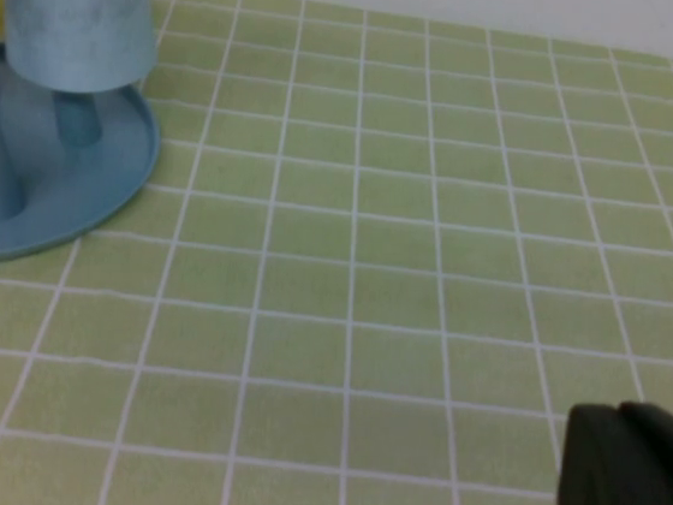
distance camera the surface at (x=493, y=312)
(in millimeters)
400 millimeters.
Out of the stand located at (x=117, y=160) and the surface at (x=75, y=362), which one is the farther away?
The stand located at (x=117, y=160).
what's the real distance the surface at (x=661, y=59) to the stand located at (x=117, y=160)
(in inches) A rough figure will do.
18 inches.
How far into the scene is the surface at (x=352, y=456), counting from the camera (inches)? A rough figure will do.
13 inches.
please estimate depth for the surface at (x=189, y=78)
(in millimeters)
506 millimeters.
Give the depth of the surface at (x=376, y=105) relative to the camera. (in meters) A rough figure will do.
0.52 meters.
